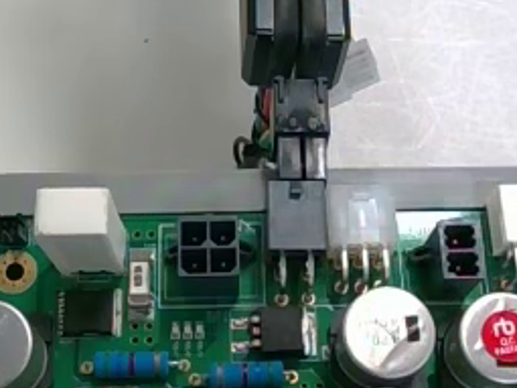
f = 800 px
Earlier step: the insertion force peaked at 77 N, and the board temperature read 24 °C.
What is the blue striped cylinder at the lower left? A resistor
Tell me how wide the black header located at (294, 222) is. 13 mm
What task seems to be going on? A black cable connector is being plugged into or unplugged from a circuit board.
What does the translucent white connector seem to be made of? Translucent plastic
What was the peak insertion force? 77 N
